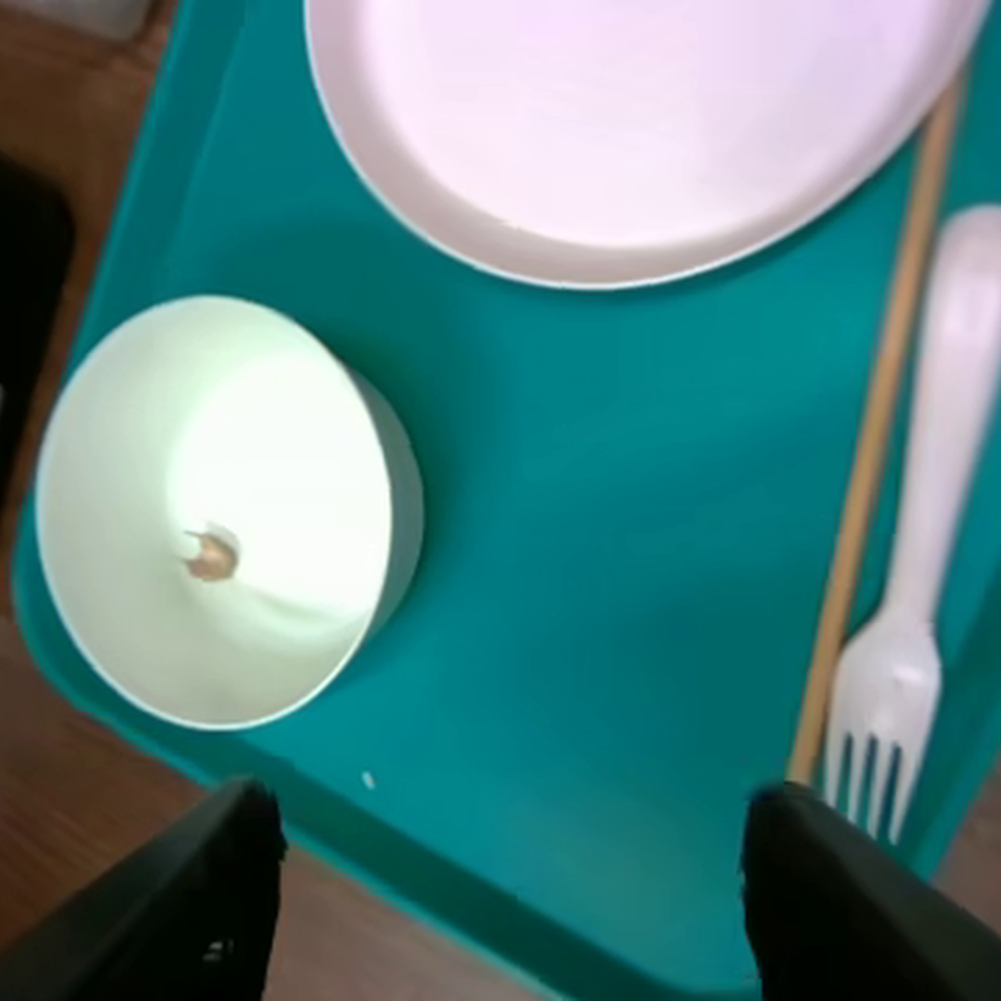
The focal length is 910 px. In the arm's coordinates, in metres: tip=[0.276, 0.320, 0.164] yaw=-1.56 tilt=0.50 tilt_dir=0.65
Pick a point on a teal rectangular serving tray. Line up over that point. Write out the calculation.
Teal rectangular serving tray: at (632, 613)
Going straight down, the gripper lands at: (695, 605)
Error right in the image ≈ -0.018 m
Error up in the image ≈ -0.003 m
Image right, in the arm's axes = (cos(yaw), sin(yaw)) = (cos(-1.56), sin(-1.56)) = (0.011, -1.000)
Image up, in the arm's axes = (-sin(yaw), cos(yaw)) = (1.000, 0.011)
Move = error right × image right + error up × image up = -0.018 × (0.011, -1.000) + (-0.003) × (1.000, 0.011) = (-0.003, 0.018) m
Target = tip + move = (0.276, 0.320) + (-0.003, 0.018) = (0.273, 0.338) m
Distance to move = √((-0.003)² + 0.018²) = 0.018 m
Lined up before the move (within 0.02 m)? 0.018 < 0.02, so yes
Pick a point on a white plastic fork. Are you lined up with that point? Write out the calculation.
White plastic fork: at (930, 529)
Going straight down, the gripper lands at: (695, 605)
Error right in the image ≈ 0.057 m
Error up in the image ≈ 0.023 m
Image right, in the arm's axes = (cos(yaw), sin(yaw)) = (cos(-1.56), sin(-1.56)) = (0.011, -1.000)
Image up, in the arm's axes = (-sin(yaw), cos(yaw)) = (1.000, 0.011)
Move = error right × image right + error up × image up = 0.057 × (0.011, -1.000) + 0.023 × (1.000, 0.011) = (0.024, -0.057) m
Target = tip + move = (0.276, 0.320) + (0.024, -0.057) = (0.300, 0.263) m
Distance to move = √(0.024² + (-0.057)²) = 0.062 m
Lined up (within 0.02 m)? 0.062 ≥ 0.02, so no
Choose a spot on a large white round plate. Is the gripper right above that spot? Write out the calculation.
Large white round plate: at (632, 112)
Going straight down, the gripper lands at: (695, 605)
Error right in the image ≈ -0.019 m
Error up in the image ≈ 0.136 m
Image right, in the arm's axes = (cos(yaw), sin(yaw)) = (cos(-1.56), sin(-1.56)) = (0.011, -1.000)
Image up, in the arm's axes = (-sin(yaw), cos(yaw)) = (1.000, 0.011)
Move = error right × image right + error up × image up = -0.019 × (0.011, -1.000) + 0.136 × (1.000, 0.011) = (0.136, 0.020) m
Target = tip + move = (0.276, 0.320) + (0.136, 0.020) = (0.412, 0.340) m
Distance to move = √(0.136² + 0.020²) = 0.137 m
Lined up (within 0.02 m)? 0.137 ≥ 0.02, so no
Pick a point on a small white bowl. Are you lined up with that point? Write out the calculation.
Small white bowl: at (229, 515)
Going straight down, the gripper lands at: (695, 605)
Error right in the image ≈ -0.152 m
Error up in the image ≈ 0.022 m
Image right, in the arm's axes = (cos(yaw), sin(yaw)) = (cos(-1.56), sin(-1.56)) = (0.011, -1.000)
Image up, in the arm's axes = (-sin(yaw), cos(yaw)) = (1.000, 0.011)
Move = error right × image right + error up × image up = -0.152 × (0.011, -1.000) + 0.022 × (1.000, 0.011) = (0.020, 0.152) m
Target = tip + move = (0.276, 0.320) + (0.020, 0.152) = (0.296, 0.472) m
Distance to move = √(0.020² + 0.152²) = 0.153 m
Lined up (within 0.02 m)? 0.153 ≥ 0.02, so no
